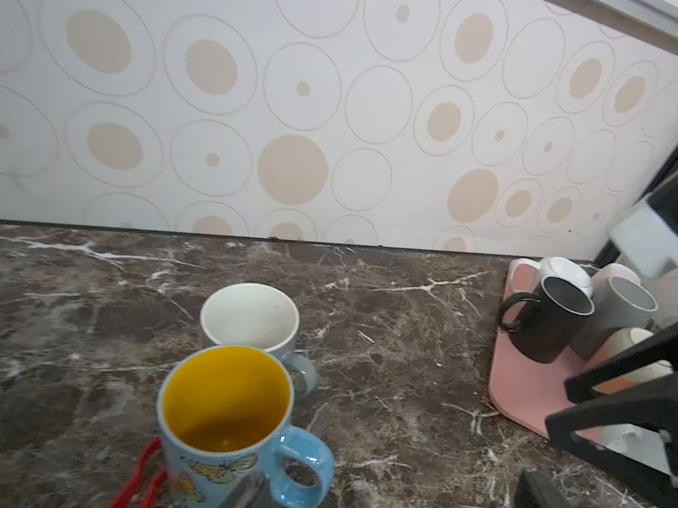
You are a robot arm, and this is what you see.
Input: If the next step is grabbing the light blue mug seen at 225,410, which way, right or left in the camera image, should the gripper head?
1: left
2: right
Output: 1: left
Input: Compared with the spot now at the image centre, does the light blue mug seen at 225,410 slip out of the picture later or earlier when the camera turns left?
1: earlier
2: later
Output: 2: later
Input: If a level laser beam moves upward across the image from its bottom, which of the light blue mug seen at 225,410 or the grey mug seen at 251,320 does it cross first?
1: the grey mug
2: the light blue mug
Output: 2: the light blue mug
